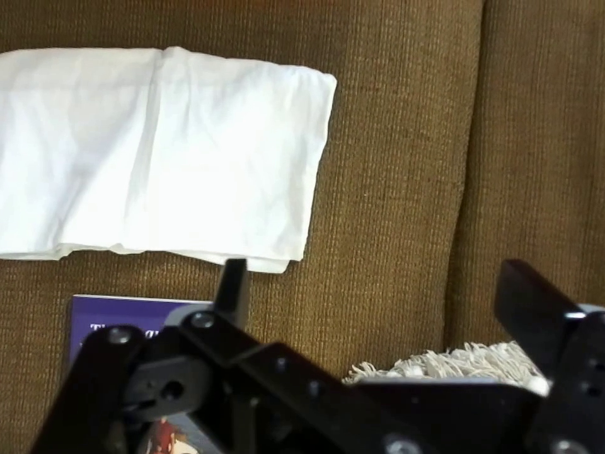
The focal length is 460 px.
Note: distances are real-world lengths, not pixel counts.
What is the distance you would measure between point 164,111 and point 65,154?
0.10 meters

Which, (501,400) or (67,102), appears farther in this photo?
(67,102)

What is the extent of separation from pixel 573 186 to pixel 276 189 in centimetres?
27.0

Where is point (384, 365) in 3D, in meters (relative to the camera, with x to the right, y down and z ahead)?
(0.074, 0.127, 0.427)

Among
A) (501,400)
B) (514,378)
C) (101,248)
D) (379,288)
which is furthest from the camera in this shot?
(379,288)

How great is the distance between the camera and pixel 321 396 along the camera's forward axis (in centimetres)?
8.2

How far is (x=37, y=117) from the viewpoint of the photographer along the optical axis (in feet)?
1.31

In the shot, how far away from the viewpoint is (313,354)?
420 millimetres

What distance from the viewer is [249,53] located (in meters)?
0.41

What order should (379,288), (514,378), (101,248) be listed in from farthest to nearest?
(379,288) → (101,248) → (514,378)

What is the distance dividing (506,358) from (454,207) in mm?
137

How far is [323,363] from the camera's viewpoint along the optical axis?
421 millimetres

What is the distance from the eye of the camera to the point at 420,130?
424mm

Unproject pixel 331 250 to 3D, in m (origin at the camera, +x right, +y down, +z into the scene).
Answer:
(0.026, 0.021, 0.420)

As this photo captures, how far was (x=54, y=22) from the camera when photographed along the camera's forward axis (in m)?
0.41

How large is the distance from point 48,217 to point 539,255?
44.2 cm

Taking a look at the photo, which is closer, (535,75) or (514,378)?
(514,378)

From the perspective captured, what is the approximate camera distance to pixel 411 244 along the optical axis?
0.43 metres

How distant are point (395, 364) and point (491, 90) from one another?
26.8 cm

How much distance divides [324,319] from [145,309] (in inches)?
6.30

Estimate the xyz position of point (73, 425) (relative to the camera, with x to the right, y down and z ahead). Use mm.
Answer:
(-40, 35, 80)

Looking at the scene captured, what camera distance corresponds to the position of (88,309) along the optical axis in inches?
15.87
